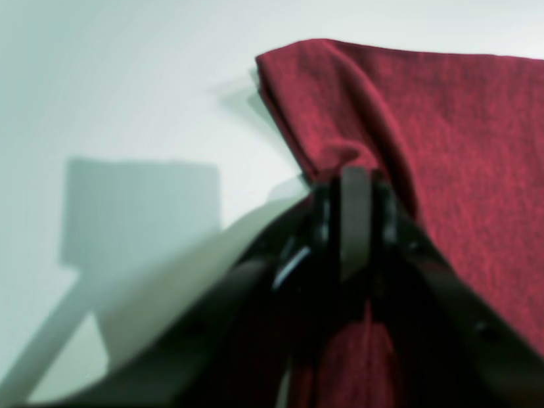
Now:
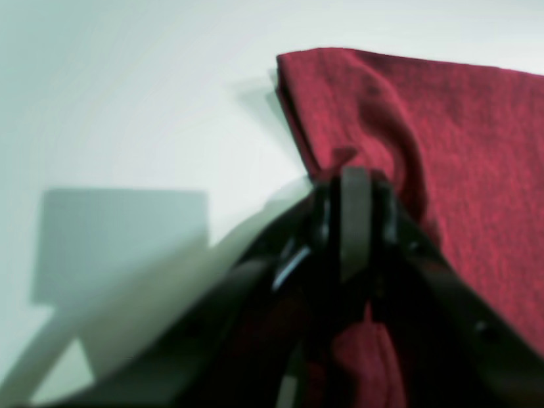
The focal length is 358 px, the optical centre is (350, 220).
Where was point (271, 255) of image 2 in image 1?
on the gripper
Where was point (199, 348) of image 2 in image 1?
on the gripper
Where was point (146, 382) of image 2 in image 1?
on the gripper
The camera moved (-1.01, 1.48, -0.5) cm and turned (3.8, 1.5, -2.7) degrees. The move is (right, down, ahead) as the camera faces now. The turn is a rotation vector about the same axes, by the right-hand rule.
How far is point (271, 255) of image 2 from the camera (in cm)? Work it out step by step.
Same point in image 1: it moves with the camera, so can't triangulate
Estimated depth ≈ 8.4 cm
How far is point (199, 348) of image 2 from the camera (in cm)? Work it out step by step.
Same point in image 1: it moves with the camera, so can't triangulate
Estimated depth ≈ 5.8 cm
